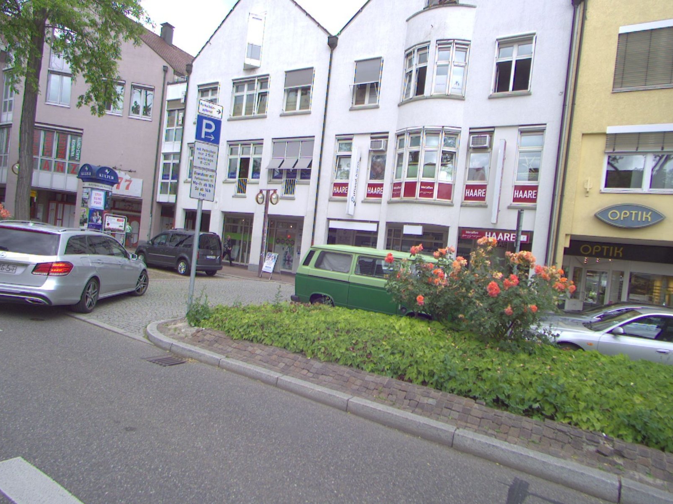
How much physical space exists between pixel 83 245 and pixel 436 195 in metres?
13.3

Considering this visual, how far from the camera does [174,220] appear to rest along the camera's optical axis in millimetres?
30908

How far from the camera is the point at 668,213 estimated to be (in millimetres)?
13814

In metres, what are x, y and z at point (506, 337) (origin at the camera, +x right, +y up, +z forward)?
(2.36, -1.16, 5.82)

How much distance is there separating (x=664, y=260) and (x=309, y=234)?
14.3 metres

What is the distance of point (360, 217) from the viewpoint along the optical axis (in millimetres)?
19187

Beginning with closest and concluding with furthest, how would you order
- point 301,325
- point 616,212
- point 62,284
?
1. point 301,325
2. point 62,284
3. point 616,212

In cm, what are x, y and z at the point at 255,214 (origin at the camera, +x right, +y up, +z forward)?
(-431, 192, 2216)

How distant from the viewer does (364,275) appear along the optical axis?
961 cm

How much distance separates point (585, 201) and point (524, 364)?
40.9 ft

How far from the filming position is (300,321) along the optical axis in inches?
246

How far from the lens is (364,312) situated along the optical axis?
7869 millimetres

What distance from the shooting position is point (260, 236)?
72.1ft

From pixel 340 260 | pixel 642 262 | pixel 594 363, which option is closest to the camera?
pixel 594 363

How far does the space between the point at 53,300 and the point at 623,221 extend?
16.2 m

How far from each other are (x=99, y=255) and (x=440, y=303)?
639cm

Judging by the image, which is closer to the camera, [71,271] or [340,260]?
[71,271]

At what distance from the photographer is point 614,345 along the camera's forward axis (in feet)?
24.3

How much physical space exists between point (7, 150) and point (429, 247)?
95.3 ft

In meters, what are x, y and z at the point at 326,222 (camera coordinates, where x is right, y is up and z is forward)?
(-0.48, 1.35, 20.05)

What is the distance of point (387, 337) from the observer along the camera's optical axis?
5.80 metres

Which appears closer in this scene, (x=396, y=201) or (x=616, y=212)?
(x=616, y=212)

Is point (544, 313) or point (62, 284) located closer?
point (544, 313)
